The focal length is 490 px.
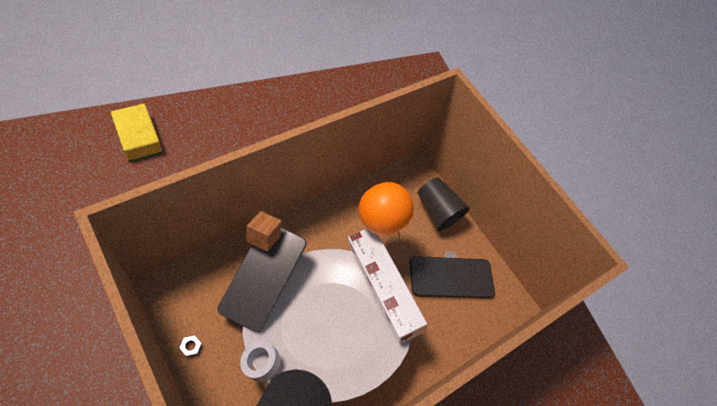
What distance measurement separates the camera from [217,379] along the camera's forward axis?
71.9 cm

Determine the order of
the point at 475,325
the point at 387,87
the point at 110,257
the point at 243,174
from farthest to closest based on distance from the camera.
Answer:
the point at 387,87 > the point at 475,325 > the point at 243,174 > the point at 110,257

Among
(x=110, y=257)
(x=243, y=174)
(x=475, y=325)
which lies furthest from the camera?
(x=475, y=325)

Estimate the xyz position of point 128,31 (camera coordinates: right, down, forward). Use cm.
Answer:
(-97.4, -72.3, 206.9)

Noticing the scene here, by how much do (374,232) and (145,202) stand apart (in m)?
0.317

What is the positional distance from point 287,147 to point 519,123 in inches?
67.55

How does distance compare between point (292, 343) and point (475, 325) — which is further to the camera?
point (475, 325)

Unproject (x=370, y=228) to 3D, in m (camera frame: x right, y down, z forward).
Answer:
(0.018, 0.038, 0.726)

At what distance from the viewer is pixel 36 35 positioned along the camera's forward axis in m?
1.980

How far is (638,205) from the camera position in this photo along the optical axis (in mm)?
2069

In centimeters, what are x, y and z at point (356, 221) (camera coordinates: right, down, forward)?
(-0.4, 3.3, 88.5)

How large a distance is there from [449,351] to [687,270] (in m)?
1.635

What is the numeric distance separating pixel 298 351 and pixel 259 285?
114 millimetres

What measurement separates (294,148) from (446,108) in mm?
300

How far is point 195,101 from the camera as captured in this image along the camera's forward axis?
0.958m

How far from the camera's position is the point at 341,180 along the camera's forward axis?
2.943ft

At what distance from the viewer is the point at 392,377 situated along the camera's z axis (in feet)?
2.499

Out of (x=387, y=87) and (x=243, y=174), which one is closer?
(x=243, y=174)

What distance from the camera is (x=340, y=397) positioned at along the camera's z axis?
657 mm

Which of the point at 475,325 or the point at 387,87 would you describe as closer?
the point at 475,325

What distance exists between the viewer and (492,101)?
222.2 centimetres

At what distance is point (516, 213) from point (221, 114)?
578mm

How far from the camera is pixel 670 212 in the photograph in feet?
6.817
